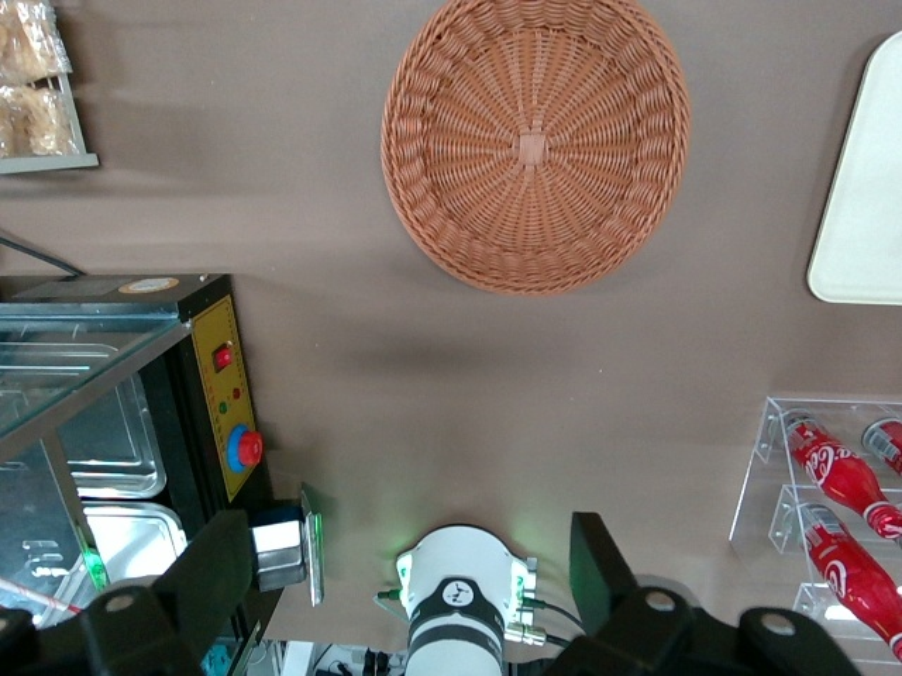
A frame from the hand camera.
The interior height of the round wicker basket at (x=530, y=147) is 2 in.
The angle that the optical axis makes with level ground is 68 degrees.
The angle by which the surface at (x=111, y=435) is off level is 1 degree.
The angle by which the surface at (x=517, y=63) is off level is 3 degrees.
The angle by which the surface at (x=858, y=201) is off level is 1 degree.
